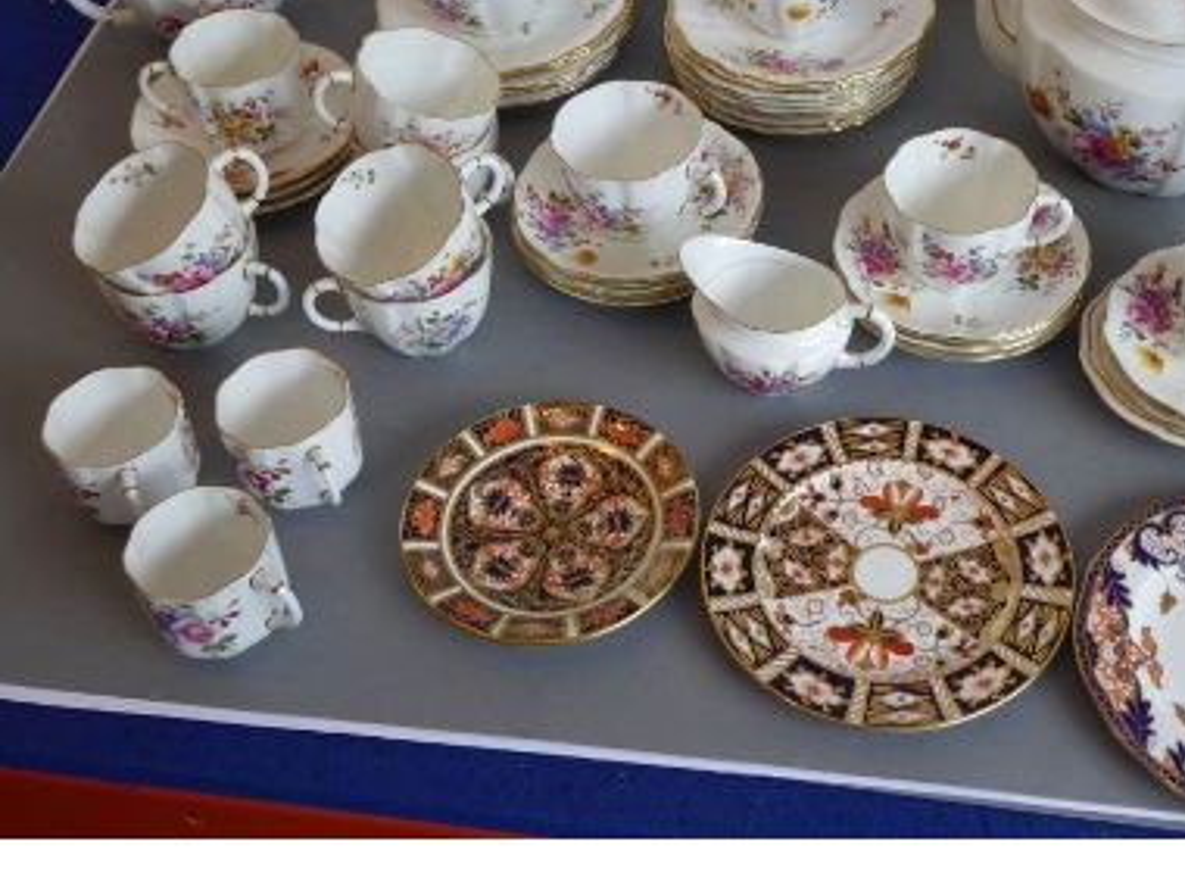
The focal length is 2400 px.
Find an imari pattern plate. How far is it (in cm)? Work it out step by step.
Position in the image: (887, 575)
Edges: (703, 547), (1071, 603)
Apparent span = sqrt((1071 - 703)^2 + (603 - 547)^2) = 372 px
Actual span: about 19.6 cm
Depth = focal length * actual span / apparent span = 2400 * 19.6 / 372 = 126.5 cm
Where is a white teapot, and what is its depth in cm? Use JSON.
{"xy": [1161, 45], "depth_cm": 132.7}
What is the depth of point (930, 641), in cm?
124.5
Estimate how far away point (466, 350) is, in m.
1.380
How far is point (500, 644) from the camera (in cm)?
124.5
